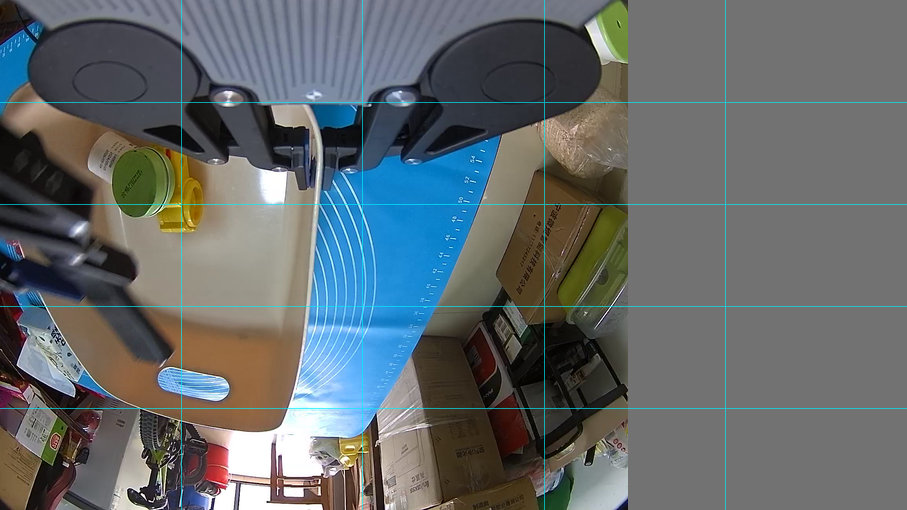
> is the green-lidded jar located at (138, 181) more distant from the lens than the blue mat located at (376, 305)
No
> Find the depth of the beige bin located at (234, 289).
Approx. 29.1 centimeters
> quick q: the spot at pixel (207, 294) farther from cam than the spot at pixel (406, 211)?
Yes
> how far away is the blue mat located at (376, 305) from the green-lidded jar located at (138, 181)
Approx. 25.2 centimeters
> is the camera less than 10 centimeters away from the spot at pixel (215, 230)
No
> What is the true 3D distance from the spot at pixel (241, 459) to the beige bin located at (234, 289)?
Approx. 237.6 centimeters
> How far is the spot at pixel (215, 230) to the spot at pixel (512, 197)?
Approx. 81.4 centimeters
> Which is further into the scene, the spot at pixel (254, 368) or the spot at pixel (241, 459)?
The spot at pixel (241, 459)
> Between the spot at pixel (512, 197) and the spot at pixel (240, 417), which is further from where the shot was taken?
The spot at pixel (512, 197)
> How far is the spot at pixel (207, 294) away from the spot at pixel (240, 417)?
Approx. 13.2 centimeters
